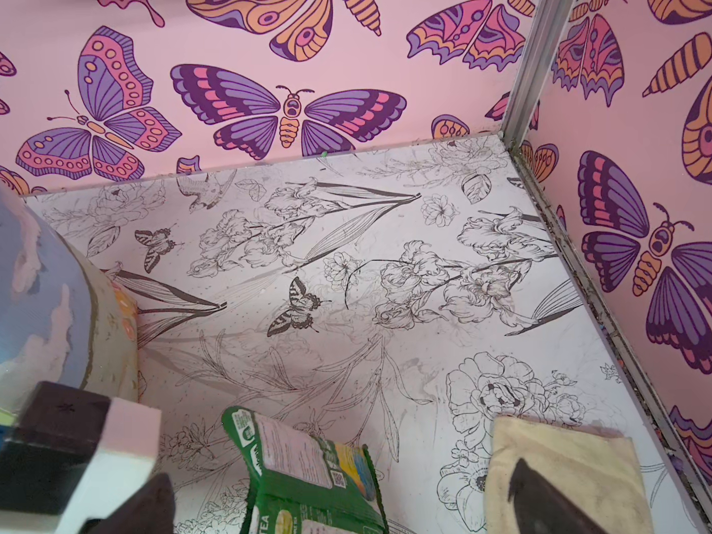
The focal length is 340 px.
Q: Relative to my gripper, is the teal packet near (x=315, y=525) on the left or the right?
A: Left.
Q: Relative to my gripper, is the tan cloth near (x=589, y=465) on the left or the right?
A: Right.
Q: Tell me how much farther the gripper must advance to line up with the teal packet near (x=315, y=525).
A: About 70 mm.
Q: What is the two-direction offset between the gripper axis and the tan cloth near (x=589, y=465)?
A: 231 mm to the right, then 187 mm down.
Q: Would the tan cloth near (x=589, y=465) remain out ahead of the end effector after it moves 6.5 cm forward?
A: Yes.
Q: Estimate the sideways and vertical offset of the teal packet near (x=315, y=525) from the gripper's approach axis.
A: 18 mm to the left, then 126 mm down.
